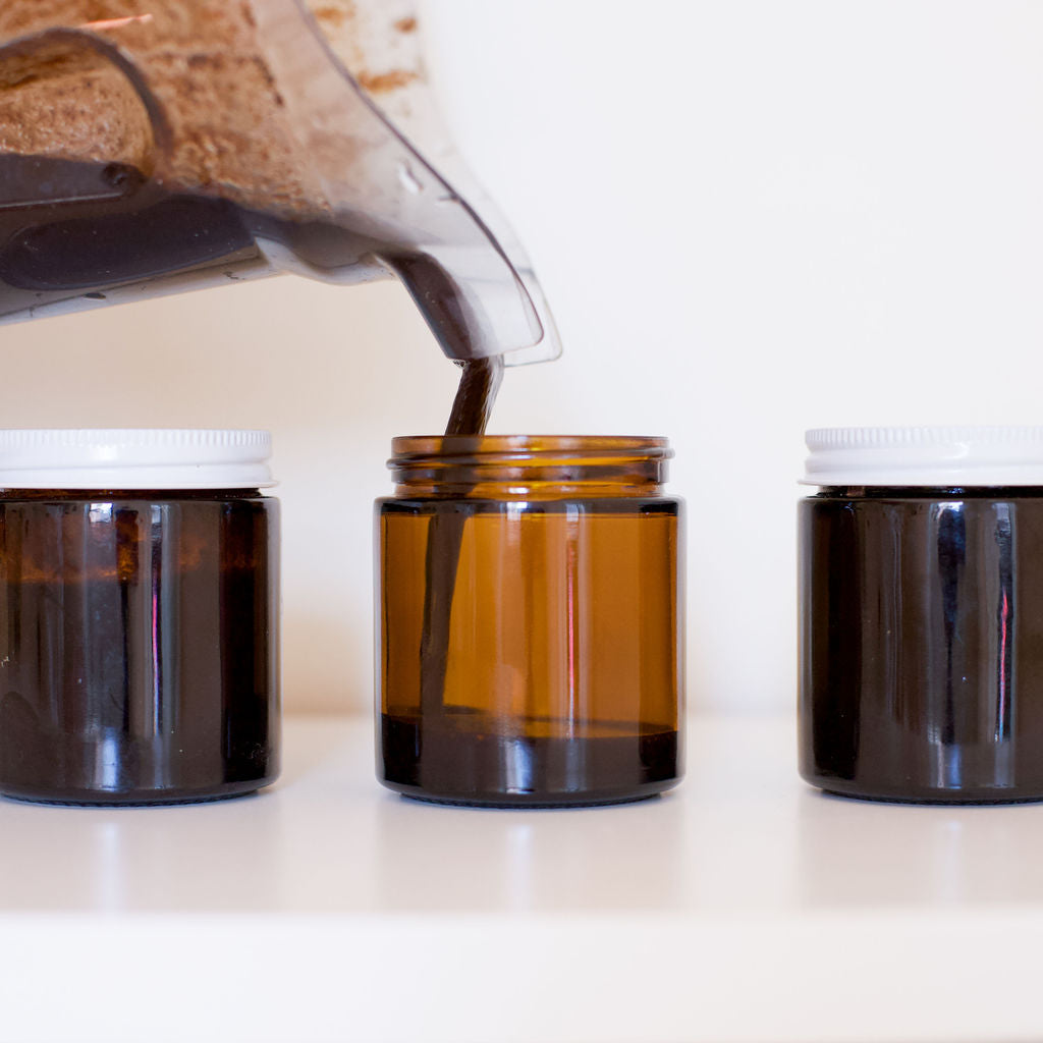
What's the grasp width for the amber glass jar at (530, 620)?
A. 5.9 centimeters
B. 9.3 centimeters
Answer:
A
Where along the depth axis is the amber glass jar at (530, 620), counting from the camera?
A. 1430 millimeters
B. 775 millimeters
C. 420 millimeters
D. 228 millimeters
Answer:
C
